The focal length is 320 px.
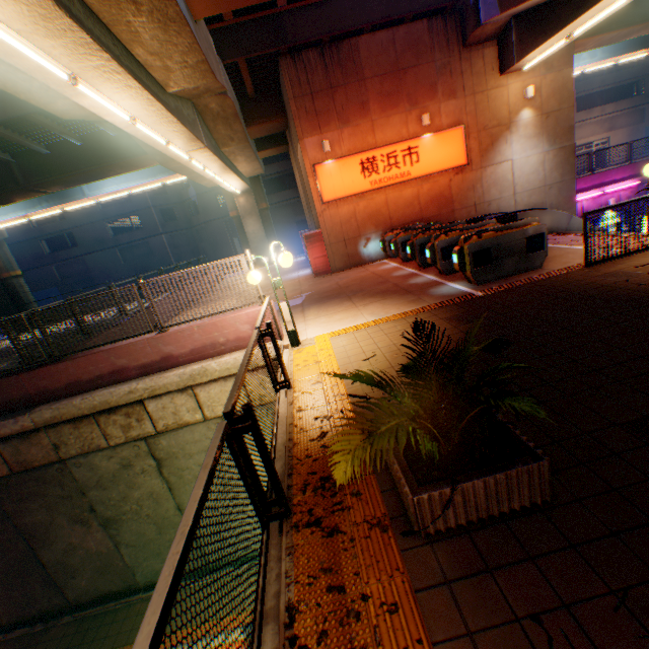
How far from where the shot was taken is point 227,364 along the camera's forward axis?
7492 millimetres

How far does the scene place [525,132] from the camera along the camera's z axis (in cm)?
1452

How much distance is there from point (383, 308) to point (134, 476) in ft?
25.2

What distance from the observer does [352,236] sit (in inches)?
594

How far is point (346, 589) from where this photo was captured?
2283mm

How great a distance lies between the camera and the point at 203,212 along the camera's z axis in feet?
121

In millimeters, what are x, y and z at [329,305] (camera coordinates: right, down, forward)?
(139, -572, 9891)

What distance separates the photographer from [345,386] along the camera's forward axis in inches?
196

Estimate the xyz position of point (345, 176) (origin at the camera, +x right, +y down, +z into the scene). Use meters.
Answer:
(0.91, -6.44, 14.16)

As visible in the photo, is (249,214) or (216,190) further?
(216,190)

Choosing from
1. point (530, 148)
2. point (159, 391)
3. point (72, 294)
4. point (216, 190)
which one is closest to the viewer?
point (159, 391)

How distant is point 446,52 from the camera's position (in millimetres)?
13359

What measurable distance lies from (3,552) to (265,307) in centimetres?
1001

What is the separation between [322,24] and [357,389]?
1504 centimetres

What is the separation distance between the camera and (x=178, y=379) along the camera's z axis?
24.6 feet

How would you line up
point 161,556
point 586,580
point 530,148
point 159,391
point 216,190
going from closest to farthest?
point 586,580
point 159,391
point 161,556
point 530,148
point 216,190

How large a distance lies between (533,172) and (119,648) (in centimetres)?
2236

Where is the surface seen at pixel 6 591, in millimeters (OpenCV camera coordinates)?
(-8787, 7385, 8969)

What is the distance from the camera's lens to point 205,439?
27.0ft

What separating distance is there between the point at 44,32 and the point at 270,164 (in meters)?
34.0

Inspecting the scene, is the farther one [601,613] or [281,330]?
[281,330]

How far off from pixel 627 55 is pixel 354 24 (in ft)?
74.0

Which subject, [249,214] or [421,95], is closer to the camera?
[421,95]
